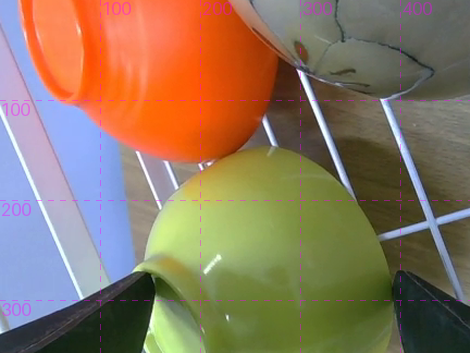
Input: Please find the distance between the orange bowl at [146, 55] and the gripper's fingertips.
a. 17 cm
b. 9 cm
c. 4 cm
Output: b. 9 cm
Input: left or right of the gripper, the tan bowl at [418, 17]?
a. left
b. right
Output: b. right
